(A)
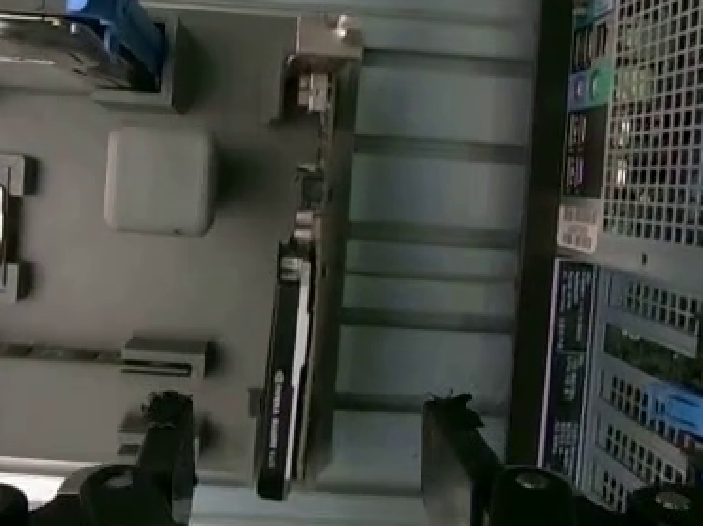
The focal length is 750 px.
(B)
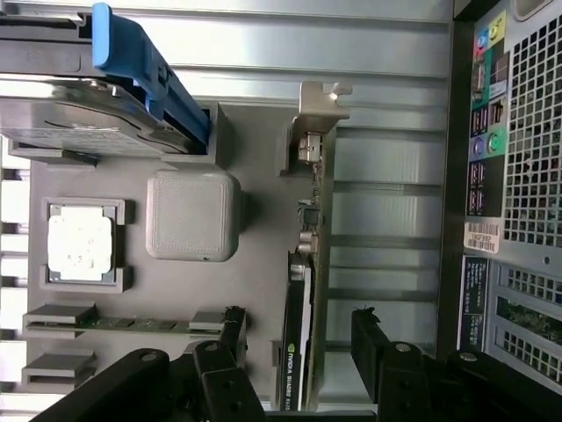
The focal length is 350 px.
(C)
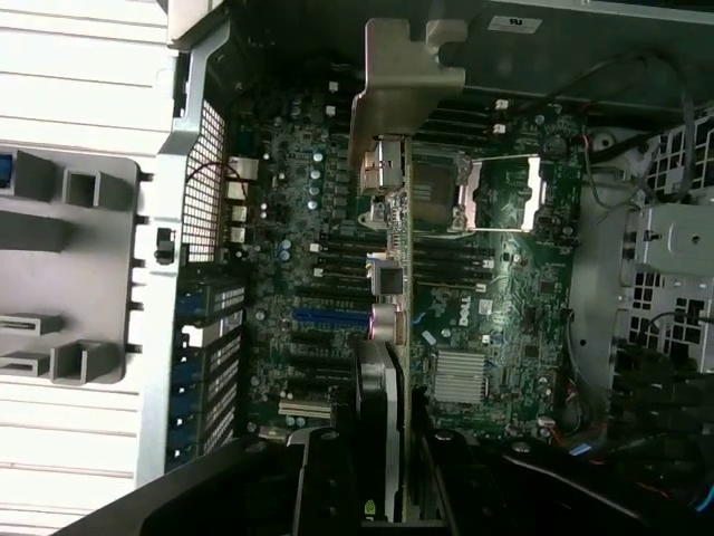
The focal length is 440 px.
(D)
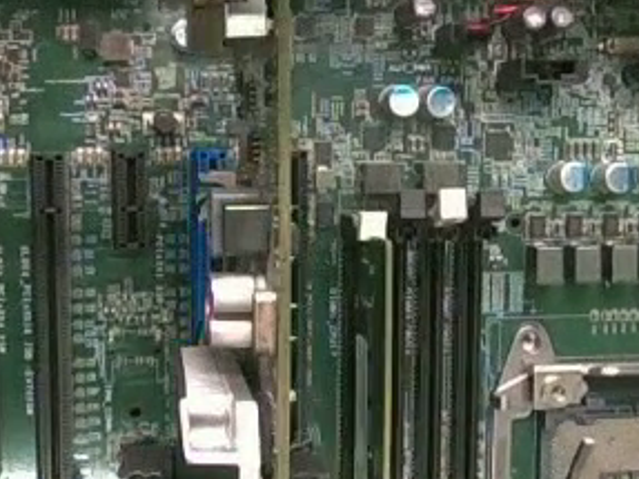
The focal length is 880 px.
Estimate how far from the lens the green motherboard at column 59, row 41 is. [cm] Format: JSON {"result_cm": 21.4}
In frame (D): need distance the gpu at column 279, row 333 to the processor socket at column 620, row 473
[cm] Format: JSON {"result_cm": 16.3}
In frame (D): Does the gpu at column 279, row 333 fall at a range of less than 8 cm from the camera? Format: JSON {"result": false}
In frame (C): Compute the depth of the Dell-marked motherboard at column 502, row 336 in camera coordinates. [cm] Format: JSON {"result_cm": 38.5}
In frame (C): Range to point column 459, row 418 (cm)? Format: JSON {"result_cm": 38.8}
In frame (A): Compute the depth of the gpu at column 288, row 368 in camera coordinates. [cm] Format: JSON {"result_cm": 26.5}
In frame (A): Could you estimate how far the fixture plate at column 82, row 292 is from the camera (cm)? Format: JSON {"result_cm": 32.6}
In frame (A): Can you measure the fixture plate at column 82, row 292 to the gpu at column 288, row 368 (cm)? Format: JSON {"result_cm": 11.7}
